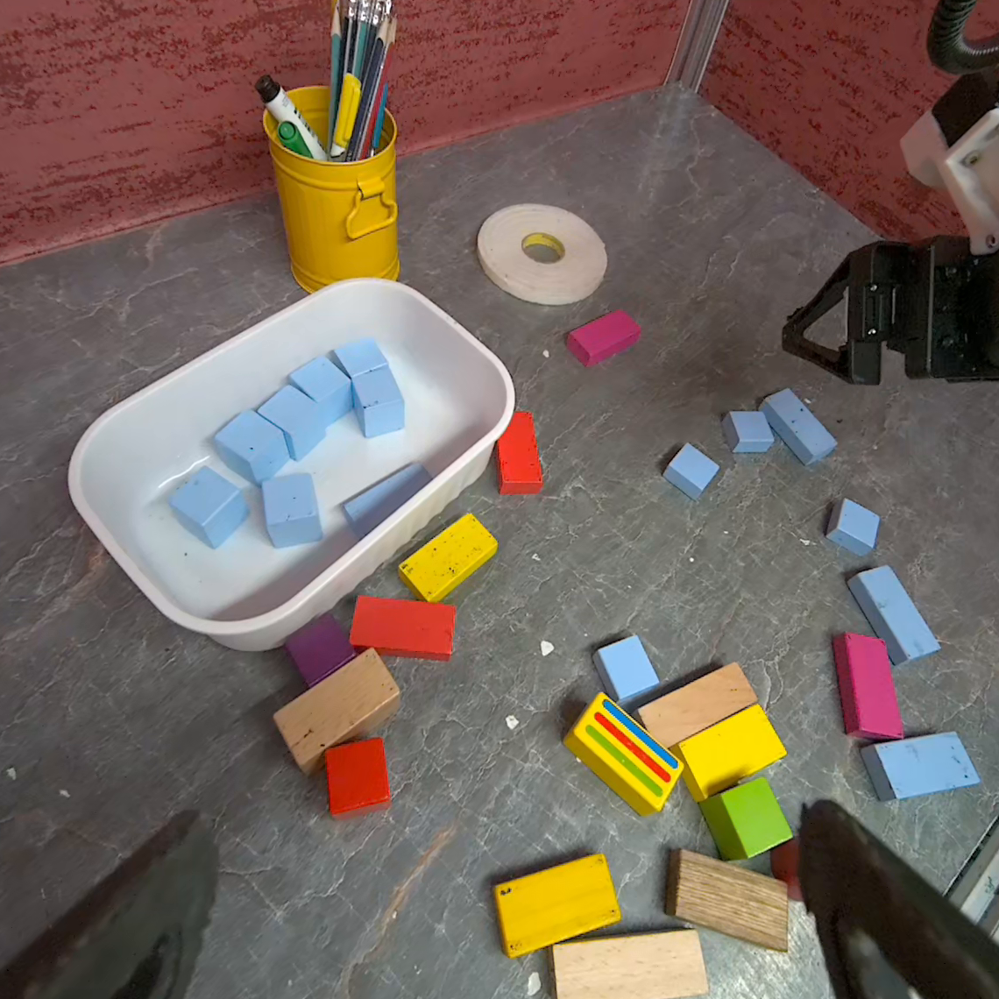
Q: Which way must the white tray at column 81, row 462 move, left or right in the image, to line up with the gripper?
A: right
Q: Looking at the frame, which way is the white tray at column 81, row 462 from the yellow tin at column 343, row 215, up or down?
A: down
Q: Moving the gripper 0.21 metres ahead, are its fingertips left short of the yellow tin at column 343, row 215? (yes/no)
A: yes
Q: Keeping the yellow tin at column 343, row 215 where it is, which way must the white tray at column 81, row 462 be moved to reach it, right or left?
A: right
